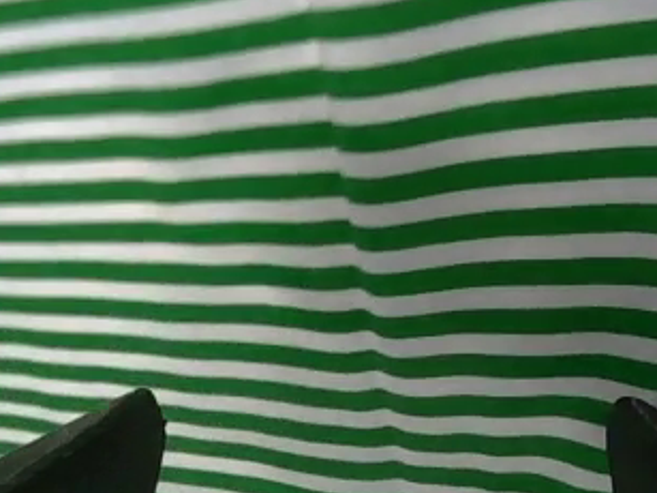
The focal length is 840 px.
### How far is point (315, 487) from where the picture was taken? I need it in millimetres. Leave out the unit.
205

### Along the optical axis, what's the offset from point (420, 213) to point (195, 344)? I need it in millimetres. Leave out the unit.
43

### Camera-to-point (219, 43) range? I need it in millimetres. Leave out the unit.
166

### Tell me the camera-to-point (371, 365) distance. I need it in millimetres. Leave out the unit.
181

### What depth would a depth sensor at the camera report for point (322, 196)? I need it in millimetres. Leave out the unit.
169

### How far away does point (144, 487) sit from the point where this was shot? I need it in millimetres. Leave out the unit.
143

